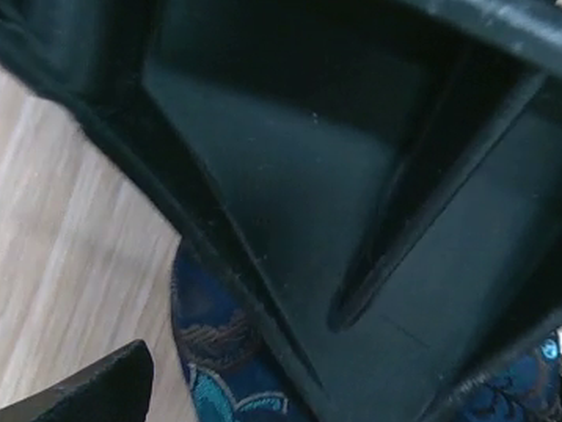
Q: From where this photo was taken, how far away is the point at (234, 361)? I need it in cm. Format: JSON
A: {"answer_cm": 10}
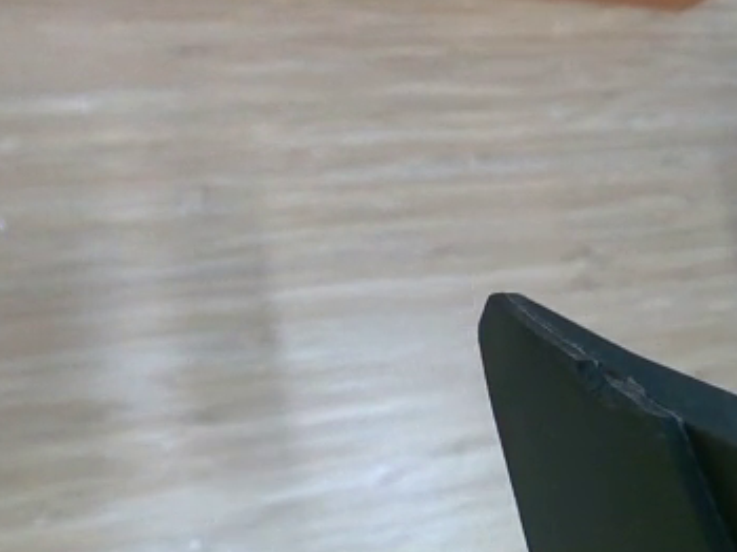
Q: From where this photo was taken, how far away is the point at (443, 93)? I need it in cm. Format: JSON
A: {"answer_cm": 31}
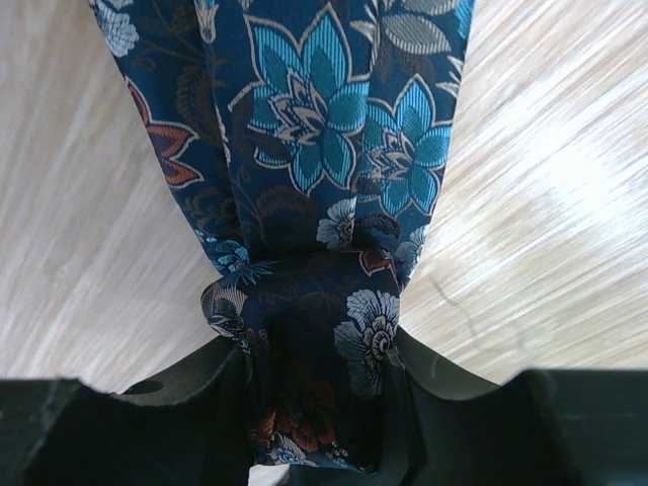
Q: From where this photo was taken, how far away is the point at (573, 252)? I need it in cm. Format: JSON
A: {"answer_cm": 14}
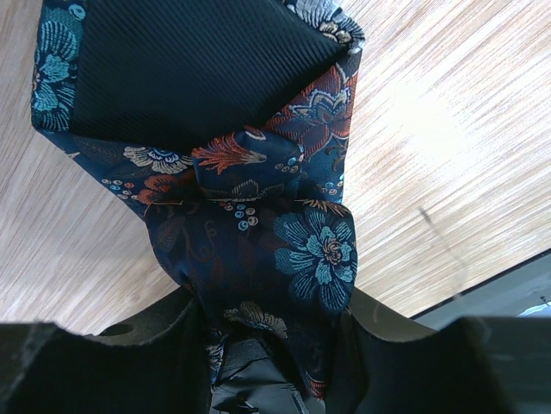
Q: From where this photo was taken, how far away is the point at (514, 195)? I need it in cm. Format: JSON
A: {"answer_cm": 17}
